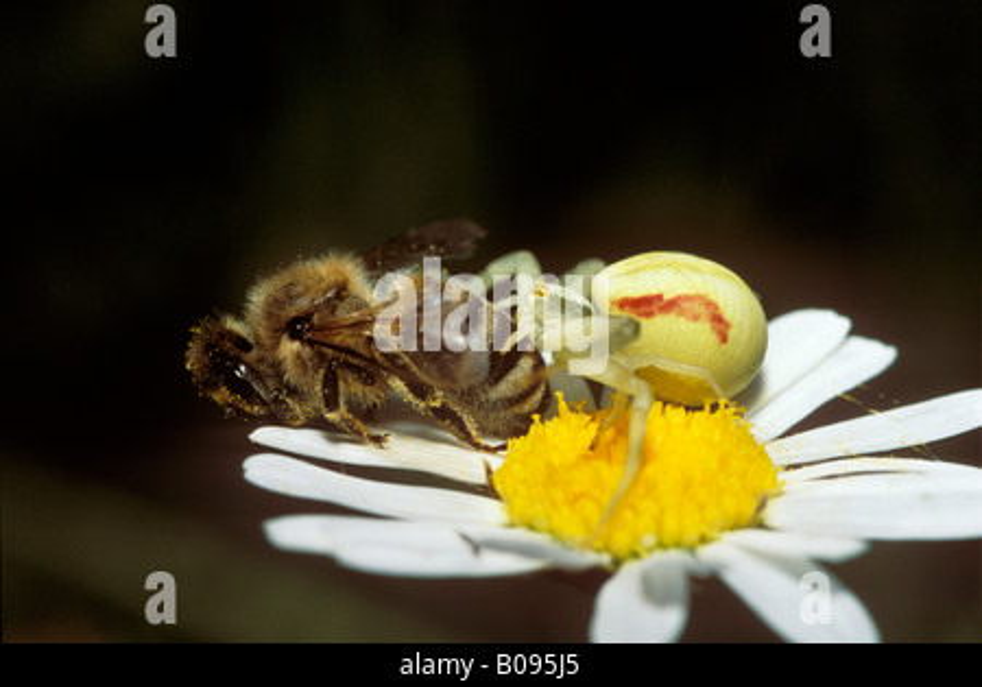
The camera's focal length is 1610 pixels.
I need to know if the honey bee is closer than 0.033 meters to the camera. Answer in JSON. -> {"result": false}
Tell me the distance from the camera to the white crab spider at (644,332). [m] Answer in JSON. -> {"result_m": 0.057}
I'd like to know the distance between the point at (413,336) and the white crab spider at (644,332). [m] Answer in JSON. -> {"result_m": 0.008}
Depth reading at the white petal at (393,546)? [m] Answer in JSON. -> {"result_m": 0.049}
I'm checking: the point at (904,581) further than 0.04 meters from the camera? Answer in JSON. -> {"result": true}
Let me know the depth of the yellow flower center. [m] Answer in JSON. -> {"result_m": 0.052}
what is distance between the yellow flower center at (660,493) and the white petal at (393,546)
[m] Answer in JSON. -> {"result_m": 0.009}
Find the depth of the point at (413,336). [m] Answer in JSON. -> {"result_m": 0.055}
